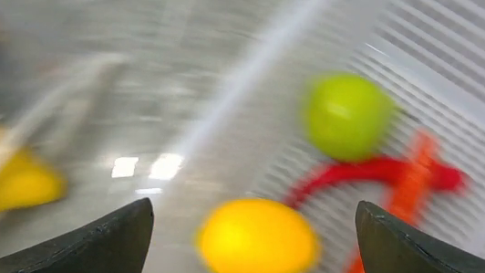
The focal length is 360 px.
Operator: how far left-right is the red chili at (380, 168) relative to the hand
Robot: 10.4 cm to the right
Operator: my fingertips and the yellow fruit at (256, 243): how far apart?
Robot: 10.7 cm
Operator: In gripper-forward terms, how far away is the red chili at (380, 168) from the tips?
Robot: 11.6 cm
